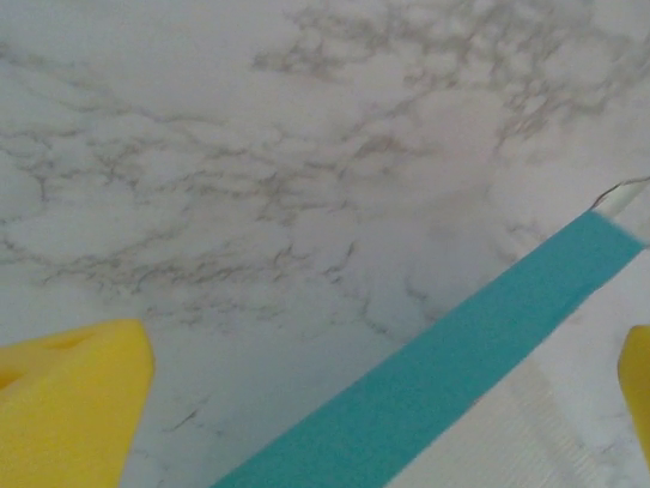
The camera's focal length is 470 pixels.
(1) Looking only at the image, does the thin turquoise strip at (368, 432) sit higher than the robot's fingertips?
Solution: No.
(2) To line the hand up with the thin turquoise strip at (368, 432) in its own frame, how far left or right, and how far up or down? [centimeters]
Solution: Left 0.5 centimeters and down 4.5 centimeters.
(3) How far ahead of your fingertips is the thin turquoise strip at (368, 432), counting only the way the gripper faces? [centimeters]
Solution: Roughly 1.2 centimeters.
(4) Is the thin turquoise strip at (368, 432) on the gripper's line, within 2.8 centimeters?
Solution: No.
